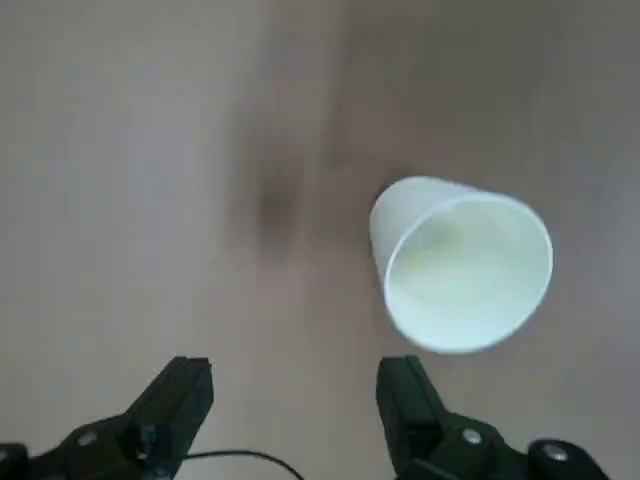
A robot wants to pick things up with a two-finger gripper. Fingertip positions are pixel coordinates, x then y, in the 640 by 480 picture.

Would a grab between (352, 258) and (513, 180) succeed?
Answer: Yes

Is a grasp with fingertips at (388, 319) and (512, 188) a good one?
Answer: Yes

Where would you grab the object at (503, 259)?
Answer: [[378, 313], [515, 189]]

